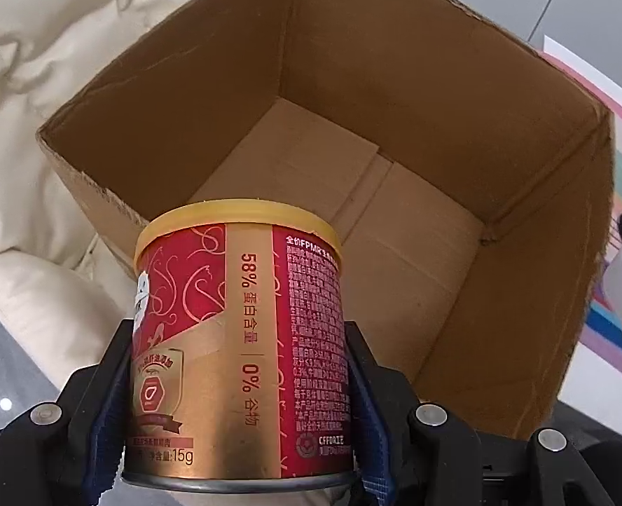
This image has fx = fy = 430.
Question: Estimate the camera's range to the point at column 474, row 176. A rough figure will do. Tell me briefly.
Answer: Measured from the camera, the point at column 474, row 176 is 42 centimeters away.

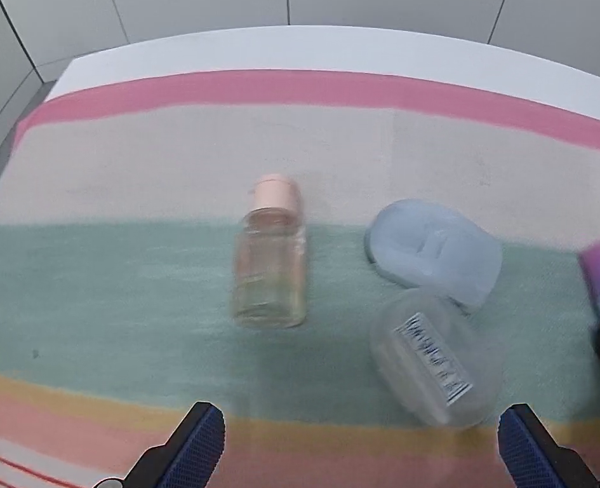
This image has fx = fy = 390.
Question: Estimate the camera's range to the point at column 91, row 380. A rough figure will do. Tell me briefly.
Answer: Measured from the camera, the point at column 91, row 380 is 15 centimeters away.

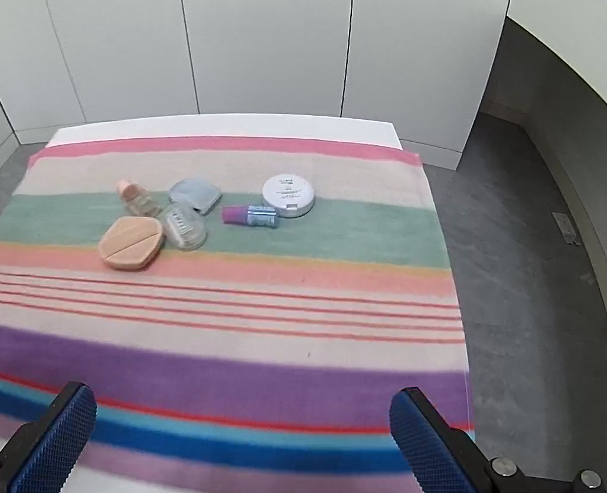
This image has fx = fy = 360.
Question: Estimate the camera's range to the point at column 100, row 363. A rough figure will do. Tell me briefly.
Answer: Measured from the camera, the point at column 100, row 363 is 27 centimeters away.

